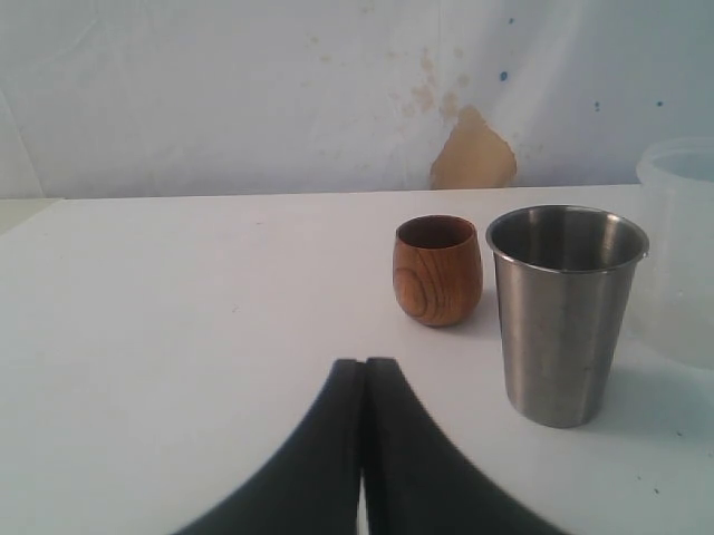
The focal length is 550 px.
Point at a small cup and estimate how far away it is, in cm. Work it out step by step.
Location: (437, 273)
Edge pixels: (437, 215), (437, 326)
Size in the image = 326 - 215 = 111 px
Actual size ~ 9.2 cm
Distance = focal length * actual size / size in the image = 550 * 9.2 / 111 = 45.6 cm
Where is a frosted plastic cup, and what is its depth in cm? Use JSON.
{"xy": [673, 290], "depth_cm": 38.1}
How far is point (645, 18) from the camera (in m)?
0.620
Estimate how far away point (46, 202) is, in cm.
80.6
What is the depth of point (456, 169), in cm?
73.6
